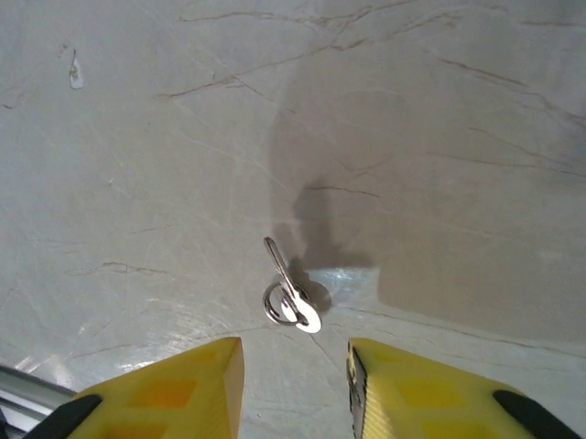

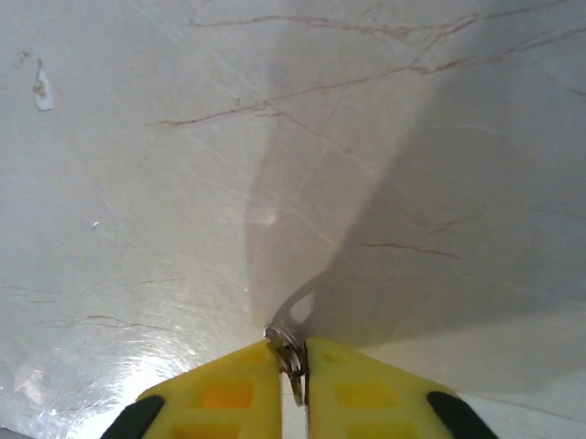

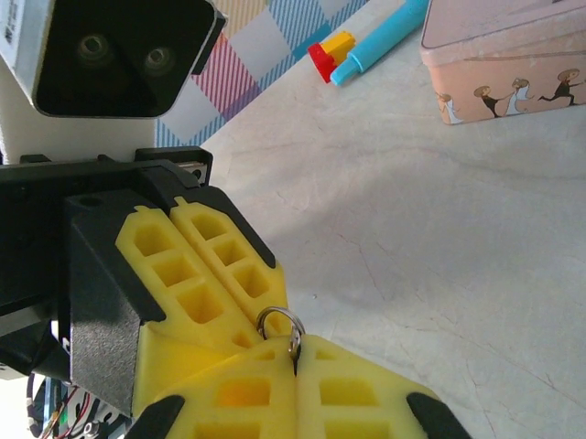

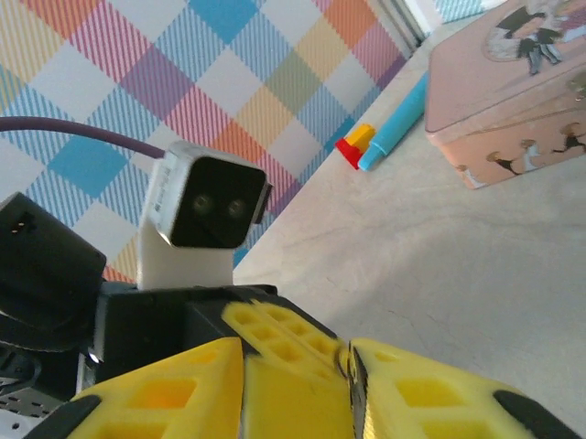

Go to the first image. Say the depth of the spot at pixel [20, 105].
12.7 centimetres

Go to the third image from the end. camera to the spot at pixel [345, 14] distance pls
6.0 centimetres

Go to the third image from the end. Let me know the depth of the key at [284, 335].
9.3 centimetres

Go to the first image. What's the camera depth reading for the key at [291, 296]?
11.3 centimetres

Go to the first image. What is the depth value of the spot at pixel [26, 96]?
12.4 centimetres

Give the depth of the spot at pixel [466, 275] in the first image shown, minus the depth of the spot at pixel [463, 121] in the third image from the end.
3.0 centimetres

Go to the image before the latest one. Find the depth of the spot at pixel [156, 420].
5.7 centimetres

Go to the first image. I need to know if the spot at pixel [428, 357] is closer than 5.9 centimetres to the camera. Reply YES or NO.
NO

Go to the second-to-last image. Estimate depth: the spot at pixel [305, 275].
33.5 centimetres

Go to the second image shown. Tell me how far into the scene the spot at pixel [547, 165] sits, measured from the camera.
6.0 centimetres

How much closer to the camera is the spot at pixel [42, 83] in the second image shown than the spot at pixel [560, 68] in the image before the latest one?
18.8 centimetres

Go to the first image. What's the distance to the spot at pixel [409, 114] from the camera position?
8.2 centimetres

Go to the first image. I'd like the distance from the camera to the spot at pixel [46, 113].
12.4 centimetres

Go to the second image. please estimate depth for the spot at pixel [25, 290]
12.3 centimetres

